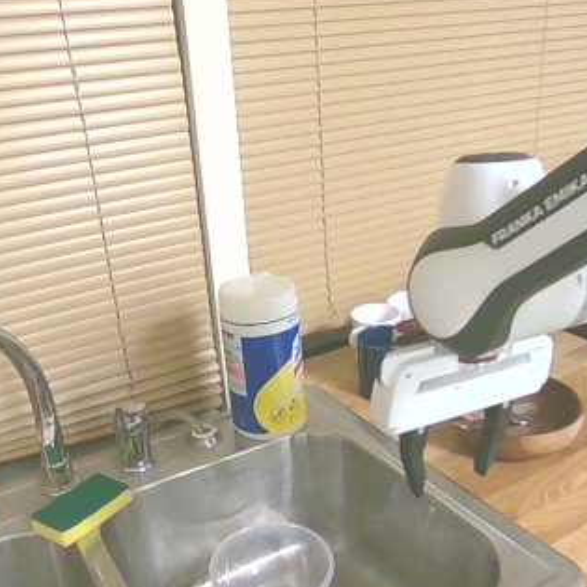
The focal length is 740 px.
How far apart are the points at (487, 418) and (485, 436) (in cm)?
2.3
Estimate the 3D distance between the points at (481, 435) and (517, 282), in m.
0.337
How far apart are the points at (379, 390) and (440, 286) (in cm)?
18.2
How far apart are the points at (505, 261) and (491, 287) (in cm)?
2.2
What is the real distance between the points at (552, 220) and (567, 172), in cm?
3.1
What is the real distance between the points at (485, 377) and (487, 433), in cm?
8.8
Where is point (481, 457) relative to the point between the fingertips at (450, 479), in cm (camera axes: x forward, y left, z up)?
0.8, -3.6, 2.3
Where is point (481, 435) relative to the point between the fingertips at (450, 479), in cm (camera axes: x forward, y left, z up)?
0.1, -3.4, 4.8
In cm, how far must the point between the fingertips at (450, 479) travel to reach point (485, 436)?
5.9
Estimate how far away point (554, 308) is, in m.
0.550
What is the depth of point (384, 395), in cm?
69.1
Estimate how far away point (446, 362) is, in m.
0.694
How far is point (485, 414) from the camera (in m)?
0.782
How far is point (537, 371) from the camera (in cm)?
75.6
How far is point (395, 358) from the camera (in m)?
0.684
